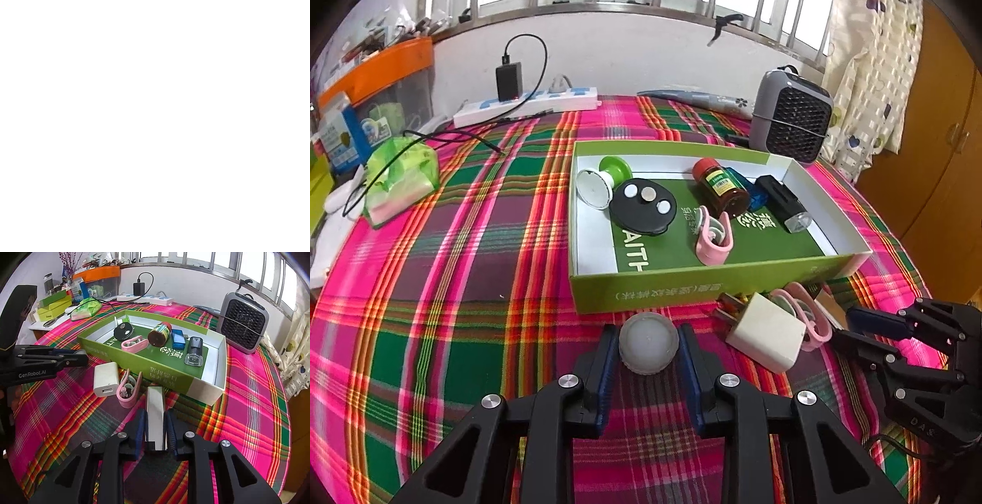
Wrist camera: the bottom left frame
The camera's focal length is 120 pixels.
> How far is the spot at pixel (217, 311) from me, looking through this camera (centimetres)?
35.5 cm
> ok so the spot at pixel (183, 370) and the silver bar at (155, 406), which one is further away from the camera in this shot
The spot at pixel (183, 370)
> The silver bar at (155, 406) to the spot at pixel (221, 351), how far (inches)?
6.3 in
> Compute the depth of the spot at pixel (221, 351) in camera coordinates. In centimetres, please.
18.8 cm
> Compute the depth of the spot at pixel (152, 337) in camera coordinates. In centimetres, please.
19.1 cm
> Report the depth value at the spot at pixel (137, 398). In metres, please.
0.141 m
